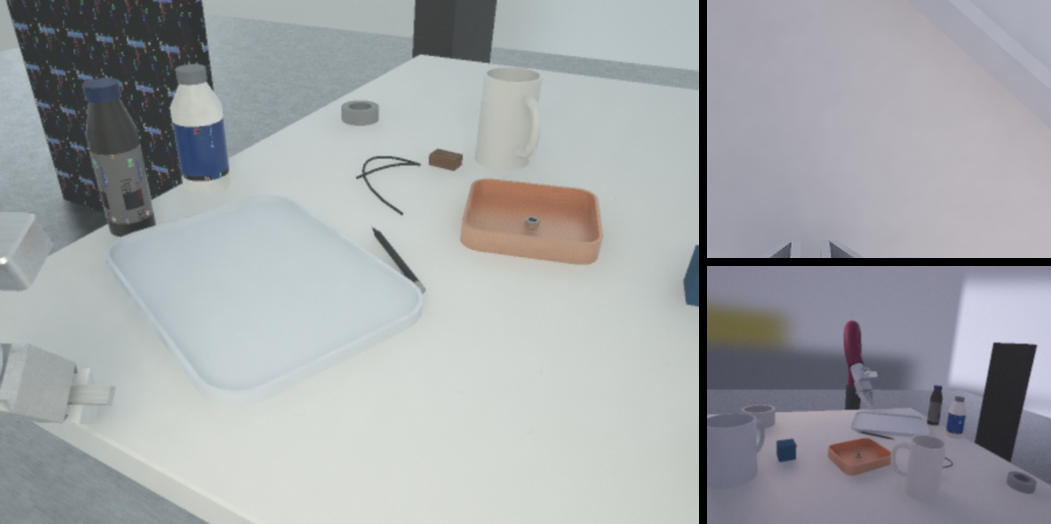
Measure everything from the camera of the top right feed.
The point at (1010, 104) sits 14.8cm from the camera.
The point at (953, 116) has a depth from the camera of 14.5cm.
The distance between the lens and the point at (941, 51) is 15.1cm.
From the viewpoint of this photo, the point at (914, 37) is 15.2cm away.
